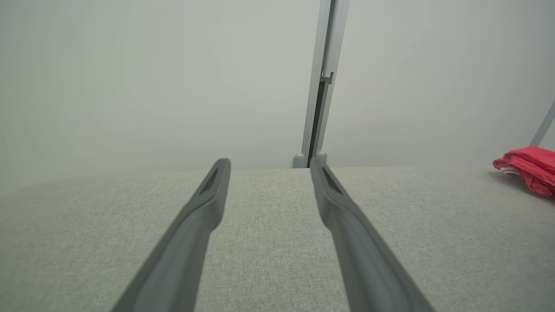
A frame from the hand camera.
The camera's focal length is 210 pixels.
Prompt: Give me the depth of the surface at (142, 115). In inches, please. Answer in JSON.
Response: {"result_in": 24.0}

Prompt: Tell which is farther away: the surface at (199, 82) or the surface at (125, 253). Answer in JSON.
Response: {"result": "surface at (199, 82)"}

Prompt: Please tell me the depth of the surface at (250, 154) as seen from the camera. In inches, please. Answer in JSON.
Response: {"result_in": 28.4}

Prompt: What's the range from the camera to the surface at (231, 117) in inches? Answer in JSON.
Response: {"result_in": 25.6}

